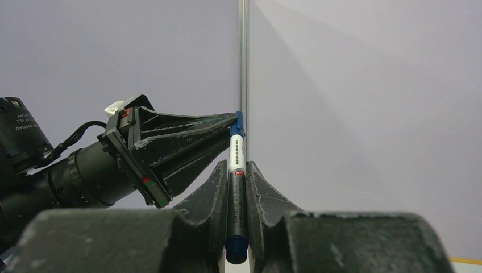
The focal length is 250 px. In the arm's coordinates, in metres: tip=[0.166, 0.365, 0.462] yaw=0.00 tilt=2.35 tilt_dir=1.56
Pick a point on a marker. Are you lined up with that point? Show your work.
Marker: at (236, 227)
Spot straight below the gripper: (237, 165)
Offset right in the image ≈ 0.001 m
Offset up in the image ≈ -0.049 m
Image right, in the arm's axes = (cos(yaw), sin(yaw)) = (cos(0.00), sin(0.00)) = (1.000, 0.000)
Image up, in the arm's axes = (-sin(yaw), cos(yaw)) = (0.000, 1.000)
Move = offset right · image right + offset up · image up = 0.001 · (1.000, 0.000) + (-0.049) · (0.000, 1.000) = (0.001, -0.049) m
Target = tip + move = (0.166, 0.365) + (0.001, -0.049) = (0.167, 0.316) m
Distance to move = √(0.001² + (-0.049)²) = 0.049 m
Lined up (within 0.02 m)? 0.049 ≥ 0.02, so no
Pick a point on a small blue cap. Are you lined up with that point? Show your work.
Small blue cap: at (236, 130)
Spot straight below the gripper: (237, 165)
Offset right in the image ≈ 0.000 m
Offset up in the image ≈ 0.044 m
Image right, in the arm's axes = (cos(yaw), sin(yaw)) = (cos(0.00), sin(0.00)) = (1.000, 0.000)
Image up, in the arm's axes = (-sin(yaw), cos(yaw)) = (0.000, 1.000)
Move = offset right · image right + offset up · image up = 0.000 · (1.000, 0.000) + 0.044 · (0.000, 1.000) = (0.000, 0.044) m
Target = tip + move = (0.166, 0.365) + (0.000, 0.044) = (0.166, 0.409) m
Distance to move = √(0.000² + 0.044²) = 0.044 m
Lined up (within 0.02 m)? 0.044 ≥ 0.02, so no
